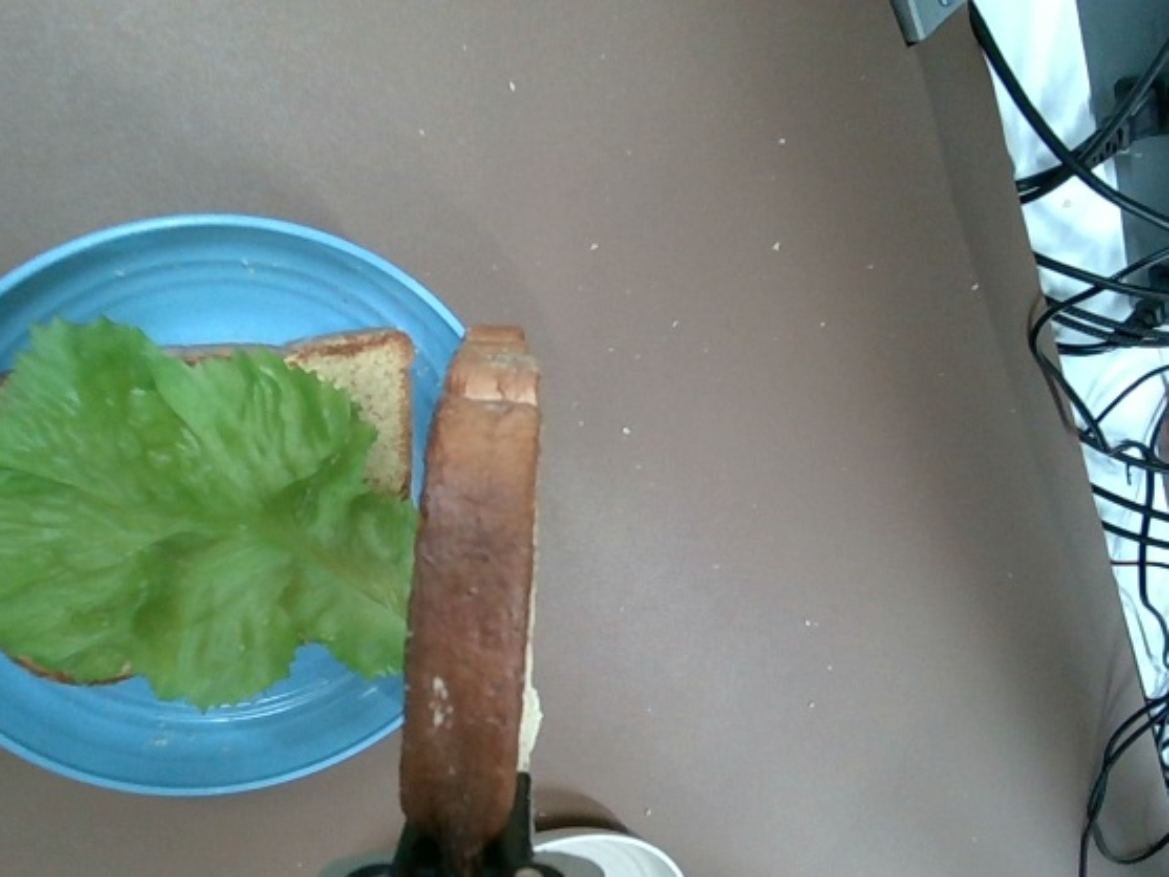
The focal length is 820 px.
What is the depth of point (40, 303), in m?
0.23
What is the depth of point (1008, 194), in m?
0.41
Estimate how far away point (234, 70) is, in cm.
24.5
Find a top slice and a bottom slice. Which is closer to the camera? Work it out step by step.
Top slice: at (473, 611), depth ≈ 11.5 cm
Bottom slice: at (359, 391), depth ≈ 27.2 cm
Comparison: 11.5 < 27.2
Closer to the camera: top slice
